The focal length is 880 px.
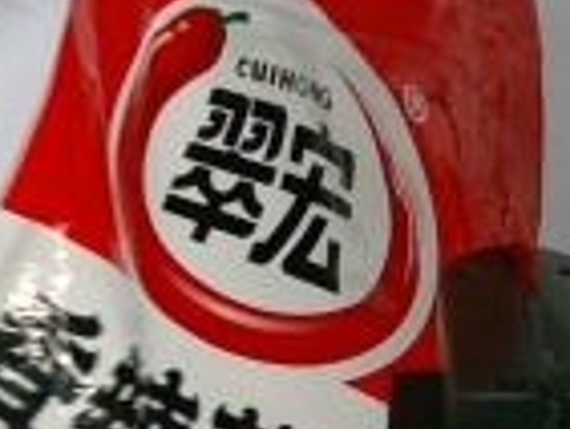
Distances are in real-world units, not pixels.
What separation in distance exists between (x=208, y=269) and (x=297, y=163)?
0.028 metres

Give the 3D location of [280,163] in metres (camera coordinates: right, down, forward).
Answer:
(0.000, -0.008, 0.147)

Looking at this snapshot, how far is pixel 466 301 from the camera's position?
0.303ft

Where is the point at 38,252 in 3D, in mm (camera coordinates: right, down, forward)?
(-49, 8, 192)

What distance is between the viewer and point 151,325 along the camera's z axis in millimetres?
171

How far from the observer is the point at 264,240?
15.1 centimetres

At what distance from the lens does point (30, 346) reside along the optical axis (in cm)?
18.2

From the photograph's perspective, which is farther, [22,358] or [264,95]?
[22,358]

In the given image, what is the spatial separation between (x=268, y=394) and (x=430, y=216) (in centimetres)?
4.7

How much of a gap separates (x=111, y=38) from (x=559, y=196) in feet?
0.298

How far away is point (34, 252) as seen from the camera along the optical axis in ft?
0.632

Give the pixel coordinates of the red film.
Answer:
[252, 180]

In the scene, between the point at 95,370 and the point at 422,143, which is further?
the point at 95,370

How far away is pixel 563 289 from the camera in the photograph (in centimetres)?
9.4

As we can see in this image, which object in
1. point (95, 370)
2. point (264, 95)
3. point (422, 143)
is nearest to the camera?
point (422, 143)

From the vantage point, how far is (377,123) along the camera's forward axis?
0.435 ft

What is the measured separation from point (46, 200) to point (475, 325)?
0.130 m

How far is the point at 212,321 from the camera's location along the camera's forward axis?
0.161m
